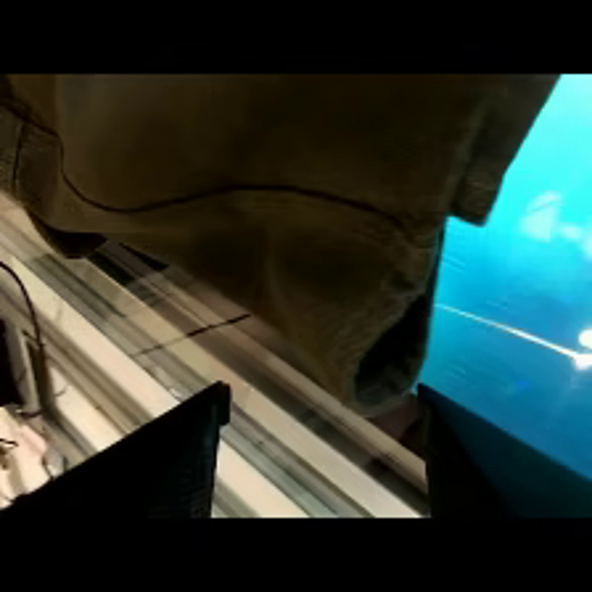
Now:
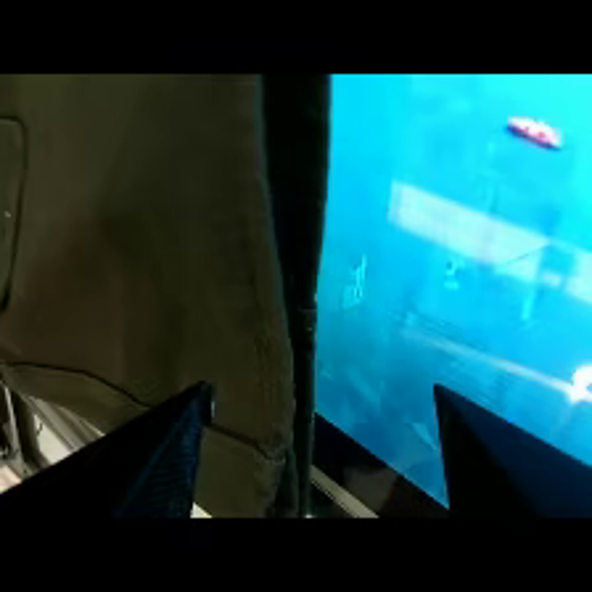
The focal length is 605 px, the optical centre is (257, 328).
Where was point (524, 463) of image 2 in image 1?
on the gripper
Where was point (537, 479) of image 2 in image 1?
on the gripper
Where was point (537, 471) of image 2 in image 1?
on the gripper
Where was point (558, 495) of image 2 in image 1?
on the gripper
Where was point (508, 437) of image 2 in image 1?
on the gripper
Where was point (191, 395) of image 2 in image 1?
on the gripper
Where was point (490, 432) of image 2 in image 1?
on the gripper
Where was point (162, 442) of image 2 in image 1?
on the gripper
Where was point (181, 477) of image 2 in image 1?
on the gripper
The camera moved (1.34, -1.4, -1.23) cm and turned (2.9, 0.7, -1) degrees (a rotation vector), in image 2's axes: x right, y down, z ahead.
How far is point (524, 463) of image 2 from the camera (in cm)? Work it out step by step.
Same point in image 1: it moves with the camera, so can't triangulate
Depth by eye ≈ 11.7 cm
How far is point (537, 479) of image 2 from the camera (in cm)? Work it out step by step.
Same point in image 1: it moves with the camera, so can't triangulate
Depth by eye ≈ 11.0 cm
